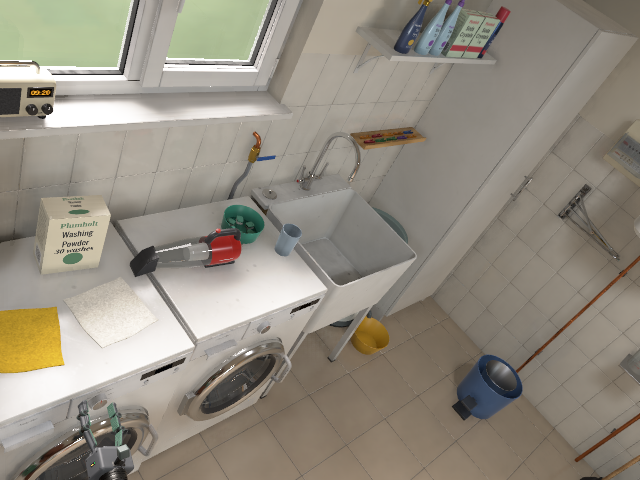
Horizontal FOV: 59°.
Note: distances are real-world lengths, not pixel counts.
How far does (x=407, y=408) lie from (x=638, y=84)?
2.006 metres

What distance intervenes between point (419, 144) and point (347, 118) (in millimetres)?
609

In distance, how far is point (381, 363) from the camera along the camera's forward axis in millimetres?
3223

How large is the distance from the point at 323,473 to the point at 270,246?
1115 mm

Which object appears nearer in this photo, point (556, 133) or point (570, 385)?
point (556, 133)

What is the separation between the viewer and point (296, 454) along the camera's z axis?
8.496 ft

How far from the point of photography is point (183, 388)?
197.8cm

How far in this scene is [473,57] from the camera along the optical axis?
8.065ft

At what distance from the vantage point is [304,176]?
2665 mm

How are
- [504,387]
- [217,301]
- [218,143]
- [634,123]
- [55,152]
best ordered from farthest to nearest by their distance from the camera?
1. [504,387]
2. [634,123]
3. [218,143]
4. [217,301]
5. [55,152]

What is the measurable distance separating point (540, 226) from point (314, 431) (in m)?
1.705

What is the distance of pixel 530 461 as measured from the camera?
3.153 metres

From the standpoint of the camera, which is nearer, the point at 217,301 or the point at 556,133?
the point at 217,301

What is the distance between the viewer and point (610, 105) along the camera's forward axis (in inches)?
112.55

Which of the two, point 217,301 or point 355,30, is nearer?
point 217,301

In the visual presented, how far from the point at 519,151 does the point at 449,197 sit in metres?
0.411

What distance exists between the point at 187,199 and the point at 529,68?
1600mm

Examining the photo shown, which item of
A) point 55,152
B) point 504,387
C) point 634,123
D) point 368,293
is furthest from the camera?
point 504,387

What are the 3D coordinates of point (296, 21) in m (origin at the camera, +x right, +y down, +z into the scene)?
(-0.084, -0.779, 2.023)

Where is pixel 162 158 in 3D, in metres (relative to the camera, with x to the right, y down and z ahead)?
(-0.548, -0.284, 1.973)

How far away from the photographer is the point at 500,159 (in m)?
2.701

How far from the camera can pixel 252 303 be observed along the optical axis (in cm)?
196.6

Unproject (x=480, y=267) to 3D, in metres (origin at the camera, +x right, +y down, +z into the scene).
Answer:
(1.006, 0.172, 3.555)
